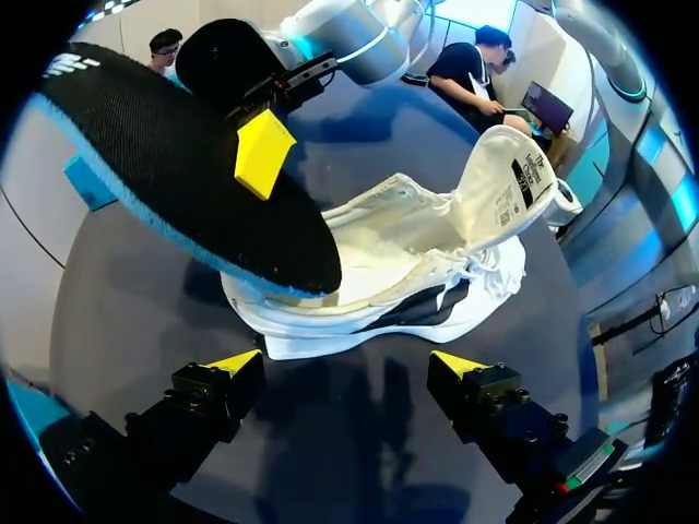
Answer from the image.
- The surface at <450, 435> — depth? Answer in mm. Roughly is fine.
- 158 millimetres
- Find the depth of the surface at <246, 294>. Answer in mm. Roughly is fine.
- 111 millimetres
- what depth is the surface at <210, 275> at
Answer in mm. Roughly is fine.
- 218 millimetres
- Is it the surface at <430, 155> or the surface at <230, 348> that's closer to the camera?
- the surface at <230, 348>
